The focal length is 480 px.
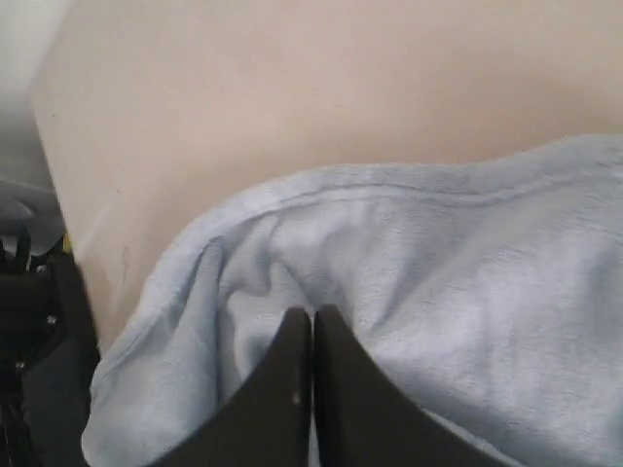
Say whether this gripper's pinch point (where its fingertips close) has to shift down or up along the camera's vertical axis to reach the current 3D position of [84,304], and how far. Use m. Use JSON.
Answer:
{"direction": "down", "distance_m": 0.060}

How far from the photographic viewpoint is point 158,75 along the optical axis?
1.674ft

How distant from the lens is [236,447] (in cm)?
6.2

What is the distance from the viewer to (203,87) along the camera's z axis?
0.448 metres

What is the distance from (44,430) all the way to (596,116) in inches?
19.93

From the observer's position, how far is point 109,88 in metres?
0.578

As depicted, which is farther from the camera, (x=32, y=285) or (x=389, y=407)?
(x=32, y=285)

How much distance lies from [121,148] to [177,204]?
143 millimetres

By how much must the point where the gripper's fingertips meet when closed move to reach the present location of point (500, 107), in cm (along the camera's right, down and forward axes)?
(10.1, -8.8, 13.5)

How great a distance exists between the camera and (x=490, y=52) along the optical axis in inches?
10.51

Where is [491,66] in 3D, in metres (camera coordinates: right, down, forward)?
(0.099, -0.080, 0.264)

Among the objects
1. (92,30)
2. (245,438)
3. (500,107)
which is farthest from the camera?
(92,30)

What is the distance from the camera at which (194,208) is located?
40.9 cm

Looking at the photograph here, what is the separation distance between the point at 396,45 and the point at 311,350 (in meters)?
0.255

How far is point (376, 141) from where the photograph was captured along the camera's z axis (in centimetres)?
30.4

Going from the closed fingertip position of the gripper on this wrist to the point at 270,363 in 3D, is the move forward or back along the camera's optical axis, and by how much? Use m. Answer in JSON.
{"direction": "back", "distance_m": 0.032}

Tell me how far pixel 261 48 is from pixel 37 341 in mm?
376

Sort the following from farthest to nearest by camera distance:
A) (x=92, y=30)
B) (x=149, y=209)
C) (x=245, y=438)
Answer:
(x=92, y=30) > (x=149, y=209) > (x=245, y=438)

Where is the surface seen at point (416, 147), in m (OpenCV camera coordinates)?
(0.062, -0.039, 0.282)

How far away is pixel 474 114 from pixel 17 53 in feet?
2.390

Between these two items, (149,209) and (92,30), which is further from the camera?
(92,30)

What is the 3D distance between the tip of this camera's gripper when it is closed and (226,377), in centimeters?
18.8

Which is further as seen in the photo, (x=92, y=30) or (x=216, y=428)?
(x=92, y=30)

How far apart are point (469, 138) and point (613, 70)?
0.071 metres

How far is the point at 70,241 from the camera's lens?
54.1cm

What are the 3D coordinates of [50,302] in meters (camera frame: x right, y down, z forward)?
(-0.265, 0.091, 0.495)

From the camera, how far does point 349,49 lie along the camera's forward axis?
0.340 m
